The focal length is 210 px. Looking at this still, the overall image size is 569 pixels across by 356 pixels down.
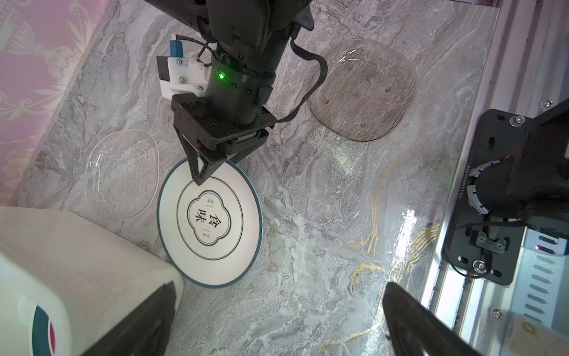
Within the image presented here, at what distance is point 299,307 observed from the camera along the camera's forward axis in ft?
0.985

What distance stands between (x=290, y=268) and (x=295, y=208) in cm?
7.9

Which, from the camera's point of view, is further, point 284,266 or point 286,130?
point 286,130

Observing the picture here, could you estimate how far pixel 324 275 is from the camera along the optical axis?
30.1cm

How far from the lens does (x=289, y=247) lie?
0.314 metres

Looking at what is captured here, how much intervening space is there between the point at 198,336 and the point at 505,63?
56.8cm

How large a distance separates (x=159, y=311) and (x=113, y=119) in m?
0.448

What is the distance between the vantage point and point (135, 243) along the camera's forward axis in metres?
0.353

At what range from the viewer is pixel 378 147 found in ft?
1.034

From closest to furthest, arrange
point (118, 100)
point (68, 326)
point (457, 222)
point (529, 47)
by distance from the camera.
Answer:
point (68, 326) → point (457, 222) → point (529, 47) → point (118, 100)

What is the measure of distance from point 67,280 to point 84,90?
15.83 inches

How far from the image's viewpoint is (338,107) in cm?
33.3

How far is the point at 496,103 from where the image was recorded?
30.0 cm

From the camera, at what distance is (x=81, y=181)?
0.390m

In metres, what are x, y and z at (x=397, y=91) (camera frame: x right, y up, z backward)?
(0.169, 0.121, -0.323)

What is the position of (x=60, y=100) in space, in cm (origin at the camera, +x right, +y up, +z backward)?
(-46.7, 15.1, -43.0)

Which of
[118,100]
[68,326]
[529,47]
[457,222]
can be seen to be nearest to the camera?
[68,326]

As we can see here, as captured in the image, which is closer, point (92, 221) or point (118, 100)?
point (92, 221)

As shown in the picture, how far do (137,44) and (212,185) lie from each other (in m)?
0.335

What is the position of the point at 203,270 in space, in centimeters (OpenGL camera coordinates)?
(-12.1, -12.8, -32.2)

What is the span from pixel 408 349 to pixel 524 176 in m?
0.202

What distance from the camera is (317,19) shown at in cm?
36.3
